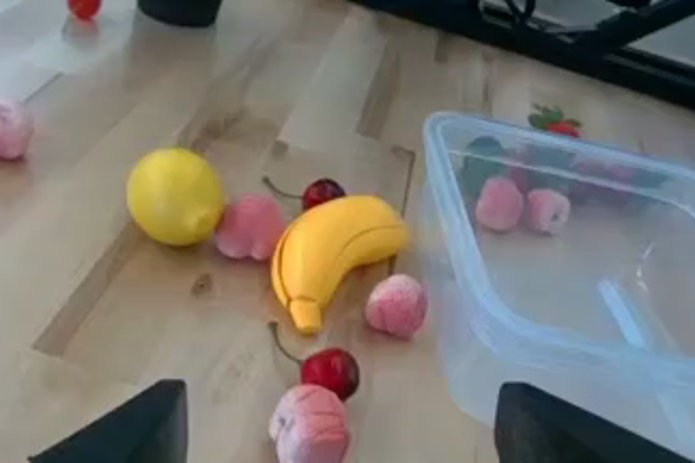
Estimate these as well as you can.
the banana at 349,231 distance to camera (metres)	0.40
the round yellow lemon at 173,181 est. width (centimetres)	5
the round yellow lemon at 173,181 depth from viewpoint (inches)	15
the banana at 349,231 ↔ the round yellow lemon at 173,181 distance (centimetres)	10
